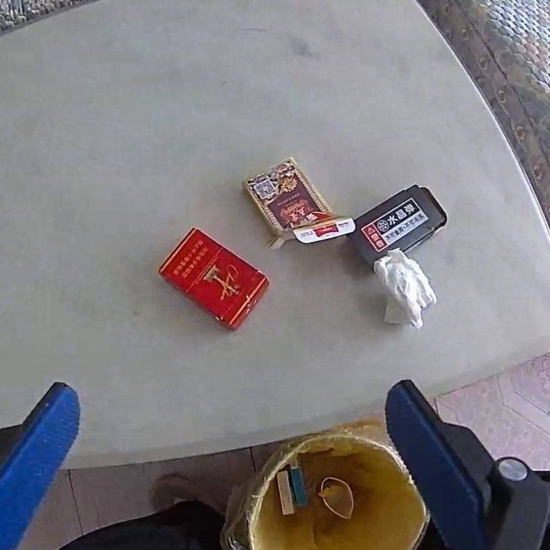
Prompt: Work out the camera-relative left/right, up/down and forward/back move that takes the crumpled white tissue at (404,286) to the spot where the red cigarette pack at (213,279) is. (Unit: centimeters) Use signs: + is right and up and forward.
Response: [-16.4, +0.5, +4.0]

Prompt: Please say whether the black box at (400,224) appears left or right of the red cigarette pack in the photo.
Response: right

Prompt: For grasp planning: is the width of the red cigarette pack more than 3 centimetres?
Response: yes

